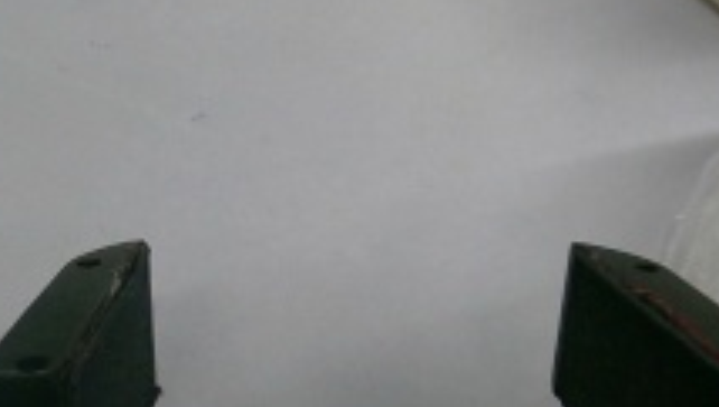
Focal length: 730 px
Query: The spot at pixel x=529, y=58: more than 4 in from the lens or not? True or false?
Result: True
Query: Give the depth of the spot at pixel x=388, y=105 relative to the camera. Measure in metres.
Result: 0.170 m
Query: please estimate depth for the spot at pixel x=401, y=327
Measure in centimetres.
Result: 13.3 cm
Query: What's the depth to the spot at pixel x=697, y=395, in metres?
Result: 0.073 m
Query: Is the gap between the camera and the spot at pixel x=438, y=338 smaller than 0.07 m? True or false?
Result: False
